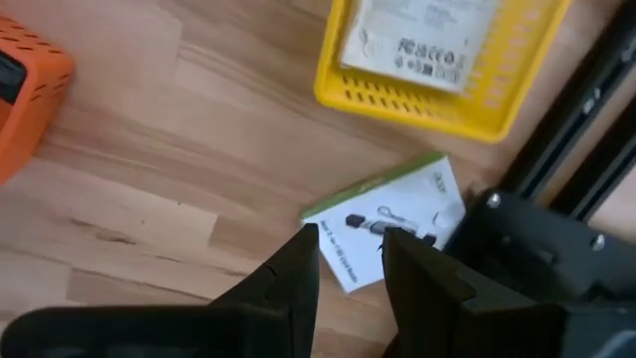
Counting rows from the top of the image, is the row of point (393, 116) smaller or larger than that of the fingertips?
smaller
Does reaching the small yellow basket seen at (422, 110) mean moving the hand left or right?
right
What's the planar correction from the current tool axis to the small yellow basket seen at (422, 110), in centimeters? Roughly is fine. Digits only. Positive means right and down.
[5, -3]
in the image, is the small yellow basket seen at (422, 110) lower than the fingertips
no
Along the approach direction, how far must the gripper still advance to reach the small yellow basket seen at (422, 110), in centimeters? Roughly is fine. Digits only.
10
